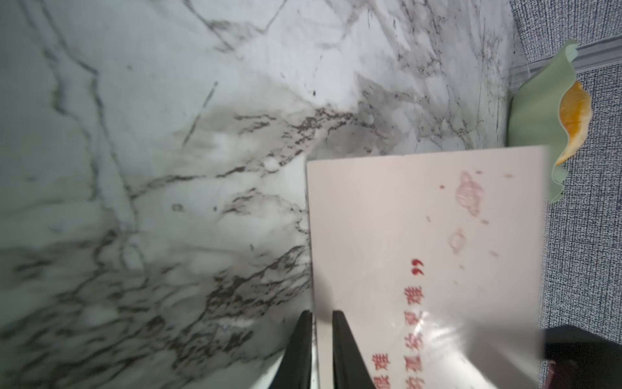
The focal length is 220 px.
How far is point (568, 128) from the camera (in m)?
0.281
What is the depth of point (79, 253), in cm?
4.8
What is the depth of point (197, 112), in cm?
6.0
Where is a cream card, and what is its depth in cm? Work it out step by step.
Pixel: (427, 236)
Endpoints: (312, 267), (541, 267)
Size in the image = 541 - 312 = 229 px
True size ≈ 9.5 cm
Depth = focal length × true size / size in the image = 220 × 9.5 / 229 = 9.1 cm
